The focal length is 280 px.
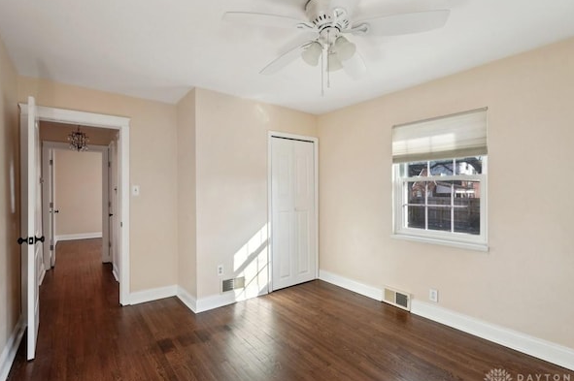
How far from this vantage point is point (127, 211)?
3321 mm

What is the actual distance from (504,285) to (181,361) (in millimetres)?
2776

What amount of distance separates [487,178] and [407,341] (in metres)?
1.63

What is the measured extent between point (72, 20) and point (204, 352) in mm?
2645

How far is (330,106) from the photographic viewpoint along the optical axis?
3864 millimetres

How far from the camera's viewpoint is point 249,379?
201 centimetres

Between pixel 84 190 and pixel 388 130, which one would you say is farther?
pixel 84 190

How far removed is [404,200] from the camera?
3325mm

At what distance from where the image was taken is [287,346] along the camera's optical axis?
2.43m

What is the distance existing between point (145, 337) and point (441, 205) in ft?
10.4

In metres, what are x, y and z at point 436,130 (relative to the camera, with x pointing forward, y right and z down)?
(2.95, 1.54, -0.62)

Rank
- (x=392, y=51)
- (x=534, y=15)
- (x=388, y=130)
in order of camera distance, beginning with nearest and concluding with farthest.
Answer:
(x=534, y=15) < (x=392, y=51) < (x=388, y=130)

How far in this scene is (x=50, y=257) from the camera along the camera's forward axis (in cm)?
478

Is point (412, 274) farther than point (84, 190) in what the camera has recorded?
No

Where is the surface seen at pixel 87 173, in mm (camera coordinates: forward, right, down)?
(7732, -5537, -490)

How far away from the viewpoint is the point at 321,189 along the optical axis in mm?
4279

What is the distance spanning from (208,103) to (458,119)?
2618mm

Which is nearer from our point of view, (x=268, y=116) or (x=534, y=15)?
(x=534, y=15)

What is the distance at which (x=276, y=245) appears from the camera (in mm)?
3827

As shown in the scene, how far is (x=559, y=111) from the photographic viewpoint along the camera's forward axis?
222 cm

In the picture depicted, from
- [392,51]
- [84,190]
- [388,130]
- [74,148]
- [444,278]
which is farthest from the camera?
[84,190]

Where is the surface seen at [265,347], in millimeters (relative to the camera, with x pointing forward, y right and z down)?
(2417, -184, 1337)

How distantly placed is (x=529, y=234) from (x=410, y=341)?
4.40ft
